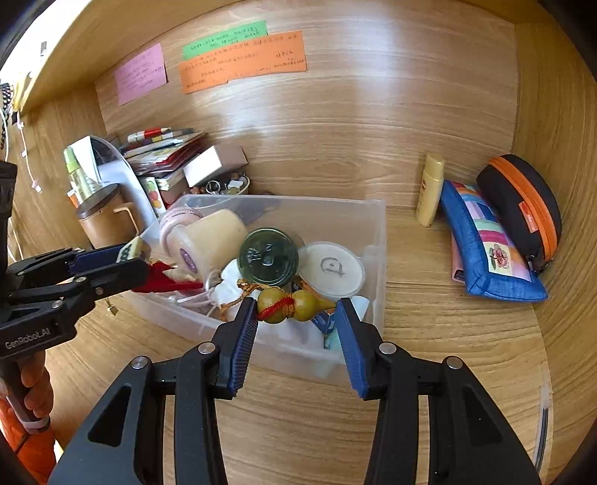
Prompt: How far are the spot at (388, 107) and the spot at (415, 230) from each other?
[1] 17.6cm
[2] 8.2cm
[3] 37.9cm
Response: [1]

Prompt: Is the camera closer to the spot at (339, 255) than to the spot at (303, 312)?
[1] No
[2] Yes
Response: [1]

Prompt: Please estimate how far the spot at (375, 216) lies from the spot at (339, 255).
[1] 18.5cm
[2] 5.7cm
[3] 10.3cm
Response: [2]

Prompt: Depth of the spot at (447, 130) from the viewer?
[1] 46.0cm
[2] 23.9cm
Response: [2]

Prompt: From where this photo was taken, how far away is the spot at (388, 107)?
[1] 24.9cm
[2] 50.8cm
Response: [1]

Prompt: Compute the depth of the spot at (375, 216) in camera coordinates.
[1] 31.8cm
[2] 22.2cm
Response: [2]

